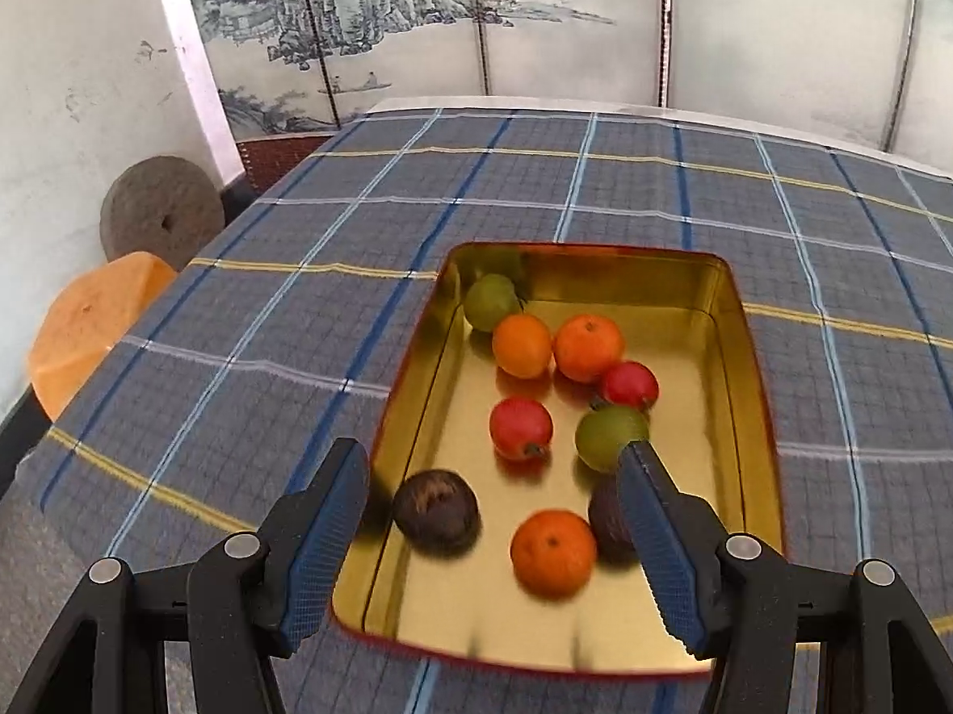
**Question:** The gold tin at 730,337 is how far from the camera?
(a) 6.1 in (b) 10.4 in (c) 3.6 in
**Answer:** b

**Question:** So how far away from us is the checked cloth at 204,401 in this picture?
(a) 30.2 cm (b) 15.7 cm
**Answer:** a

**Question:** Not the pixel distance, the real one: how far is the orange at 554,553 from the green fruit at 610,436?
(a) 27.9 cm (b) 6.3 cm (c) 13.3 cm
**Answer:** b

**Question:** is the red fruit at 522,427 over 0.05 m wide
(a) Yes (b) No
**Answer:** b

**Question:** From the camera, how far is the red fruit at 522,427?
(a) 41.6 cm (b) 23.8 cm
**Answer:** b

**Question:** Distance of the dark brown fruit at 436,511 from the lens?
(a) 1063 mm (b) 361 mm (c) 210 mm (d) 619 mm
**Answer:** c

